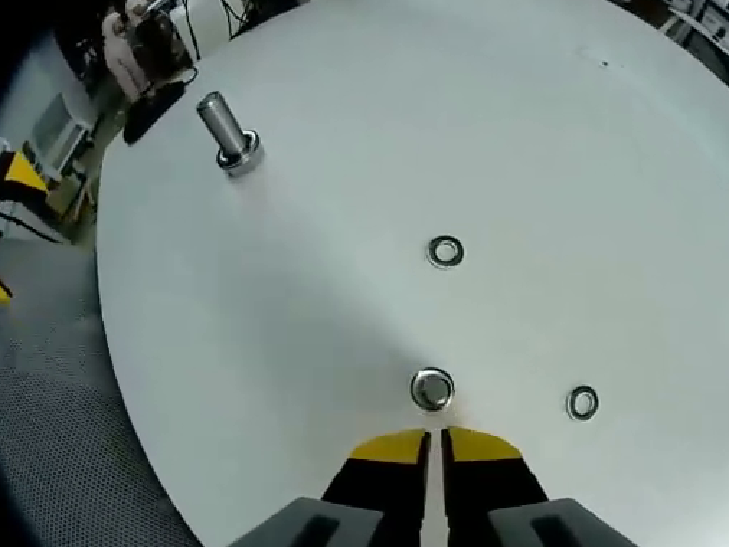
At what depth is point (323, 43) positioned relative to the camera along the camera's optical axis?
290 millimetres

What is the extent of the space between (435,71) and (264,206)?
19.1cm

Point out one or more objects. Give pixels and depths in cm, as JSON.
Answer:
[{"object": "thicker stud", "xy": [228, 134], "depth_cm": 18.3}]

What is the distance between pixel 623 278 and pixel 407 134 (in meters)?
0.17

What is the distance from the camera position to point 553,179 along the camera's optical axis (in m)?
0.17

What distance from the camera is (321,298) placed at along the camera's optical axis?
0.16 metres

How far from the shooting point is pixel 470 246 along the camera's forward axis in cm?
15.9

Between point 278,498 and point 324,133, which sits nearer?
point 278,498

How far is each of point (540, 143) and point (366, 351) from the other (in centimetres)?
18.6

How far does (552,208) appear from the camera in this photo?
15.9 centimetres

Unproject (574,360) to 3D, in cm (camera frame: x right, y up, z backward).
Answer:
(10.6, -4.4, -12.5)

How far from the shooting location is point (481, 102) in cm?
20.4

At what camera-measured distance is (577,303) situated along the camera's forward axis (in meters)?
0.14

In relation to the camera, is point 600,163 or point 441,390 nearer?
point 441,390

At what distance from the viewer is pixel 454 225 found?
0.17 m

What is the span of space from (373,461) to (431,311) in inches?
3.42

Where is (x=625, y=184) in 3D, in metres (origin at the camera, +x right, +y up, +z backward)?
(0.187, 0.072, -0.156)

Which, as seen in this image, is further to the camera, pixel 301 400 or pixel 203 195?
pixel 203 195
